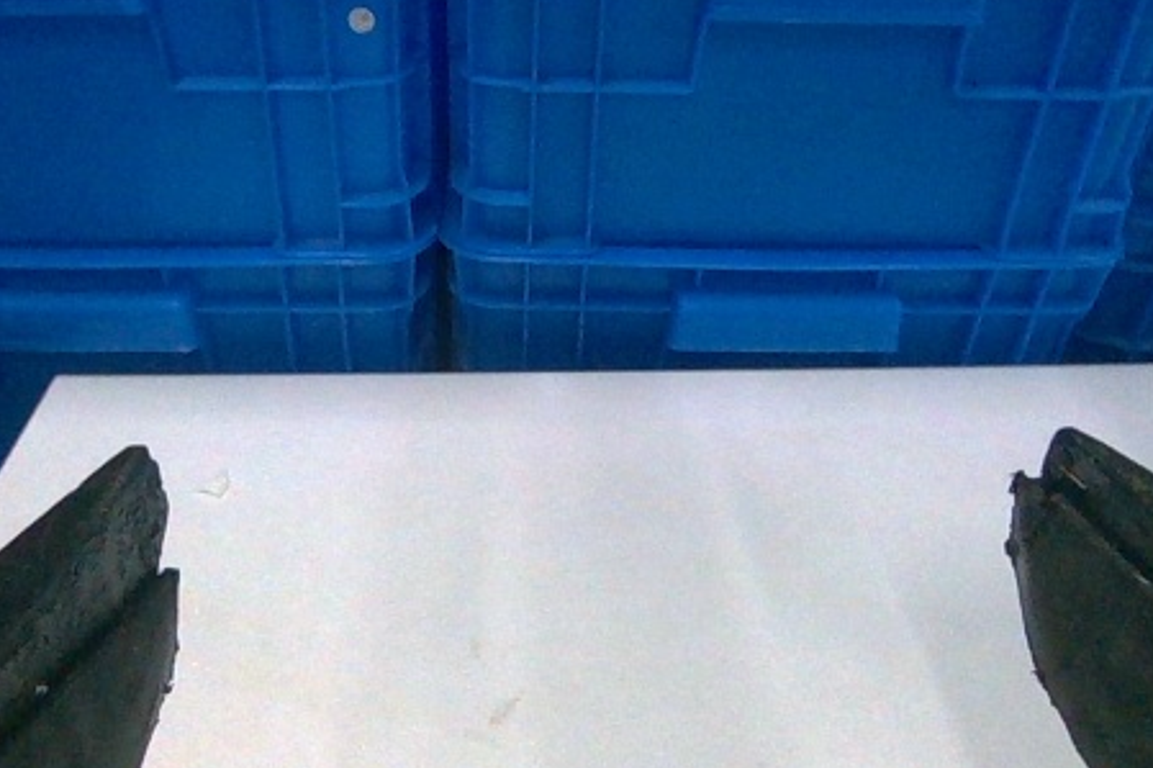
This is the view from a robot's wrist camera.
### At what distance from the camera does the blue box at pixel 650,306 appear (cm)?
approximately 47.9cm

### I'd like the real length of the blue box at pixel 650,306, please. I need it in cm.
approximately 29.8cm

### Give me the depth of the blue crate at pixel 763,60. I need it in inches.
approximately 16.5in

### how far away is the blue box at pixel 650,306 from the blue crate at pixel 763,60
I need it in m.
approximately 0.125m

